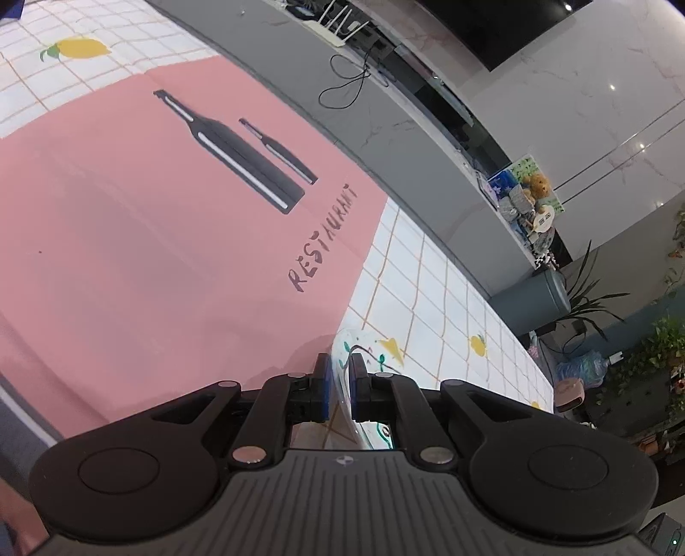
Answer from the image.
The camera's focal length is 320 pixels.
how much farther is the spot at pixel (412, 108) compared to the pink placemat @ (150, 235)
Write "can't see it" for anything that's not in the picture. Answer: 101.5 centimetres
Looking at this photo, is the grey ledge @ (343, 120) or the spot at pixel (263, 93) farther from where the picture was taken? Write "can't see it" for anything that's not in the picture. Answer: the grey ledge @ (343, 120)
